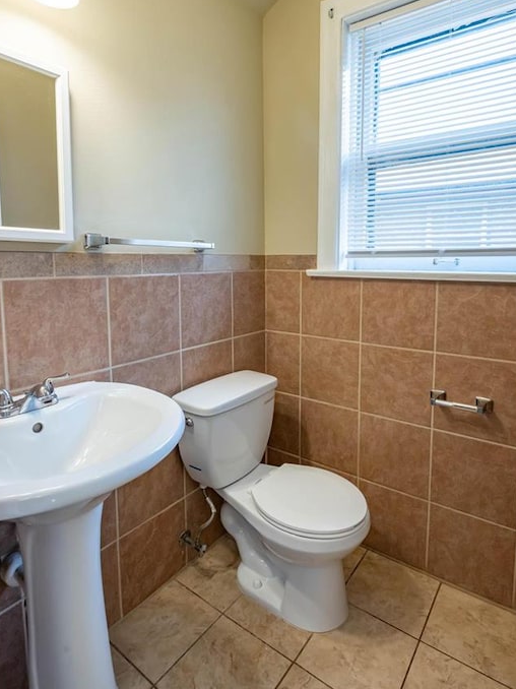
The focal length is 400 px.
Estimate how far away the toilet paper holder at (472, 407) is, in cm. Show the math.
Edges: (429, 398), (493, 408)
Physical size ≈ 22.5 cm
Apparent size = sqrt((493 - 429)^2 + (408 - 398)^2) = 65 px
Distance = focal length * physical size / apparent size = 400 * 22.5 / 65 = 138.5 cm
